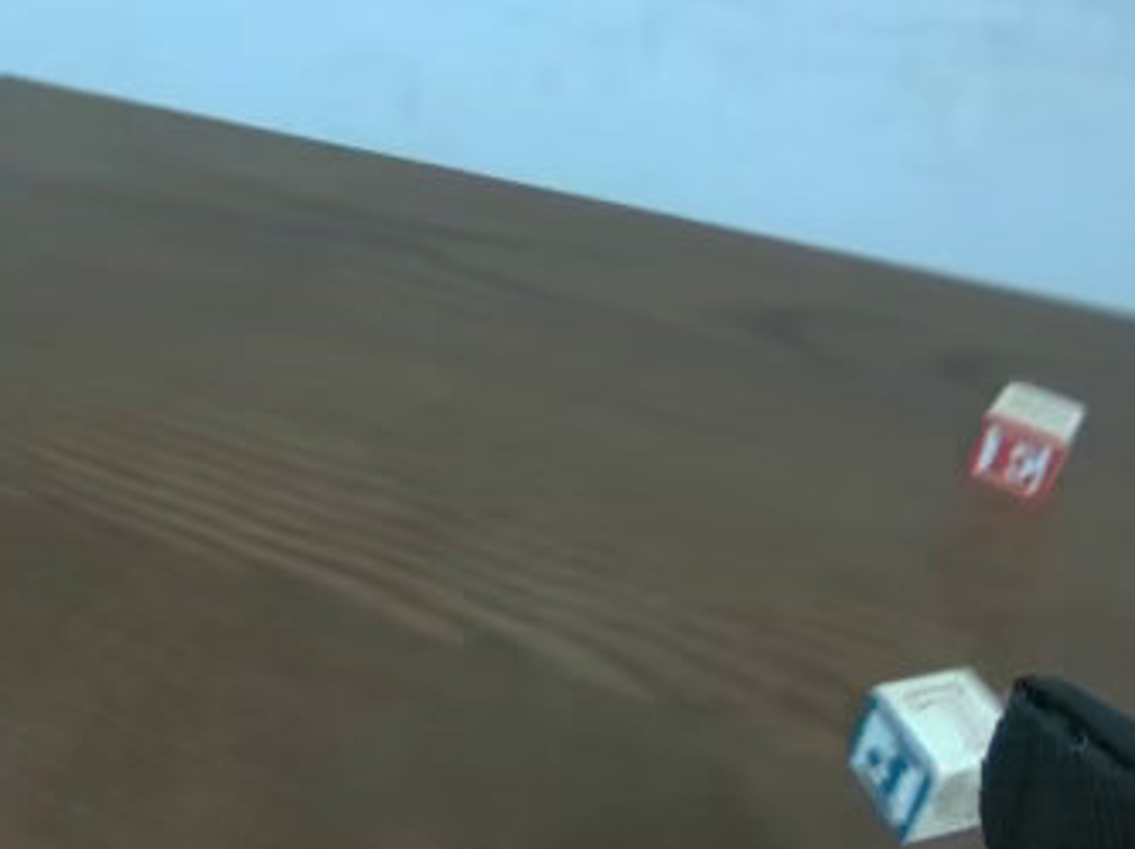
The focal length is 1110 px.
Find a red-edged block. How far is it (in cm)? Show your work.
Location: (1034, 421)
Endpoints: (1006, 488), (1044, 389)
Size in the image = sqrt((1044 - 1006)^2 + (488 - 389)^2) = 106 px
True size ≈ 4.1 cm
Distance from the camera = focal length * true size / size in the image = 1110 * 4.1 / 106 = 42.9 cm
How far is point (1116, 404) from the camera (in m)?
0.490
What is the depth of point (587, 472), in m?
0.415
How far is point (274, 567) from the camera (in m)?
0.356
